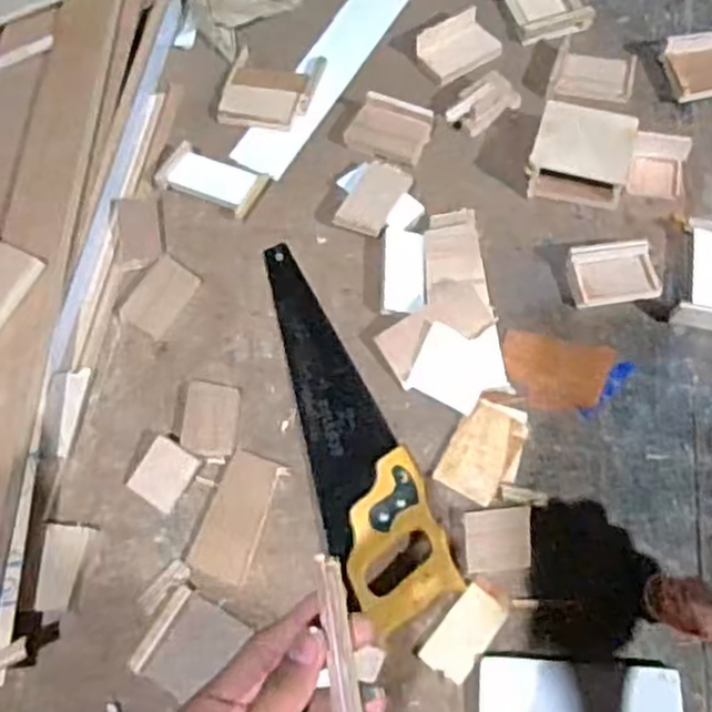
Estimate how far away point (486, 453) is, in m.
0.756
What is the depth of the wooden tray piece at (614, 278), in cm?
82.4
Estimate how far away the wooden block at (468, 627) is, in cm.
68.5
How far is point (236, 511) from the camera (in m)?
0.745
